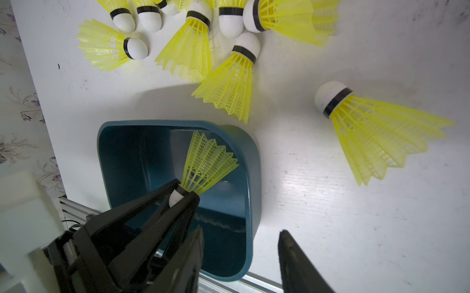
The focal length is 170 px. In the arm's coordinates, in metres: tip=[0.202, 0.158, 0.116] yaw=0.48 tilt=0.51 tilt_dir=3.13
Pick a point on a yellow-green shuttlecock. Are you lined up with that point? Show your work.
Yellow-green shuttlecock: at (226, 88)
Where the gripper would land: (278, 172)
Offset right in the picture ≈ -0.043 m
Offset up in the picture ≈ 0.084 m
Picture right, in the arm's axes = (cos(yaw), sin(yaw)) = (cos(0.48), sin(0.48)) = (0.887, 0.462)
Picture up, in the arm's axes = (-sin(yaw), cos(yaw)) = (-0.462, 0.887)
Move = offset right × picture right + offset up × picture up = -0.043 × (0.887, 0.462) + 0.084 × (-0.462, 0.887) = (-0.077, 0.055) m
Target = tip + move = (0.202, 0.158) + (-0.077, 0.055) = (0.125, 0.213) m
Length of the move = √((-0.077)² + 0.055²) = 0.095 m
Lined up (within 0.02 m)? 0.095 ≥ 0.02, so no
